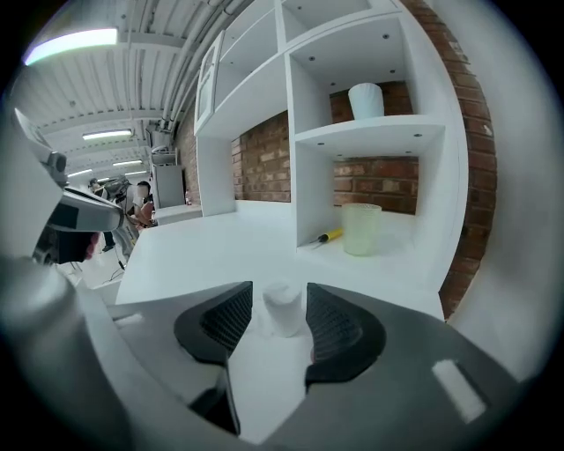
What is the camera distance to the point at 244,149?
2.792 feet

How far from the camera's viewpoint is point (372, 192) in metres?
0.42

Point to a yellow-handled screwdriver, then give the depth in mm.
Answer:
(329, 235), 316 mm

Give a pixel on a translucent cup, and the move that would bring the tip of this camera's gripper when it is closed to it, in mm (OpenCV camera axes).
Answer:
(361, 228), offset (156, -37, 112)

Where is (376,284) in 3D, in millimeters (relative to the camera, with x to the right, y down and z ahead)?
(146, 98, 161)

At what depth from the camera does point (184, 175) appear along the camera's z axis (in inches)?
89.20

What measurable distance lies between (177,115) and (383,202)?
334.9 cm

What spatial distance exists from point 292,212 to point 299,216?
0.02 metres

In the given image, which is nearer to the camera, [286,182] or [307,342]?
[307,342]

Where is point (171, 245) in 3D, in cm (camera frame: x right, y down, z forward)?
(-35.1, 8.3, 35.7)

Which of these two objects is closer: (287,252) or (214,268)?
(214,268)

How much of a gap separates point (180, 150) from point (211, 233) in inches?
124.97

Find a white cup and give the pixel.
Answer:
(367, 99)

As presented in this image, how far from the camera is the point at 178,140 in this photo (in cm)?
242.2

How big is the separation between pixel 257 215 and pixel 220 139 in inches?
22.65

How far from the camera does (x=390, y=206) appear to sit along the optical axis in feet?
1.26

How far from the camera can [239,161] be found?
0.92 m

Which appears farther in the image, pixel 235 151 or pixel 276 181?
pixel 235 151

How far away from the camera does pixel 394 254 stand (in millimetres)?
224

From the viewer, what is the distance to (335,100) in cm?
40.9
